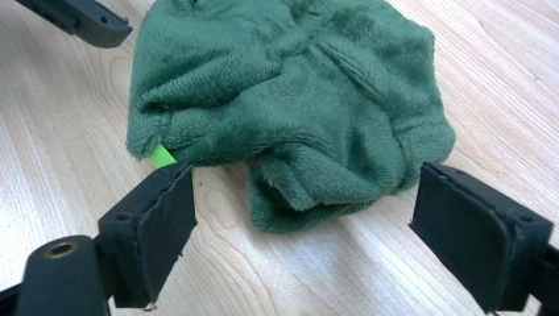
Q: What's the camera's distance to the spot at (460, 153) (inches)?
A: approximately 6.6 inches
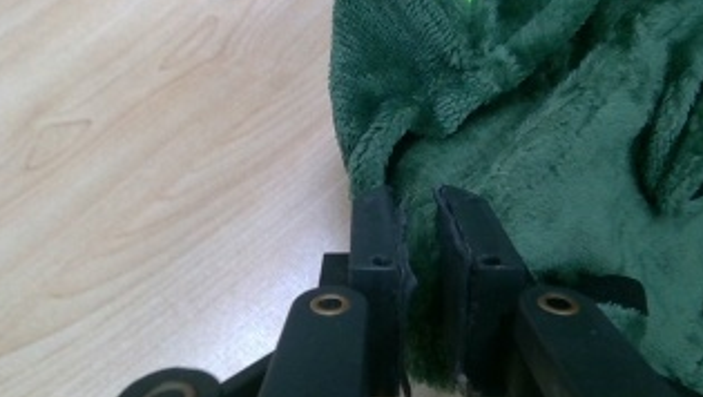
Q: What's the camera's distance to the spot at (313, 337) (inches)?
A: approximately 2.6 inches
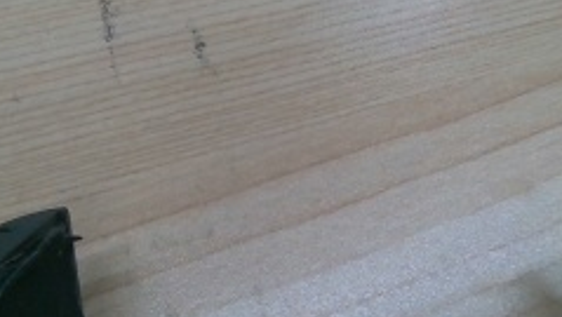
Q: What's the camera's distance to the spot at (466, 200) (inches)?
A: approximately 4.1 inches
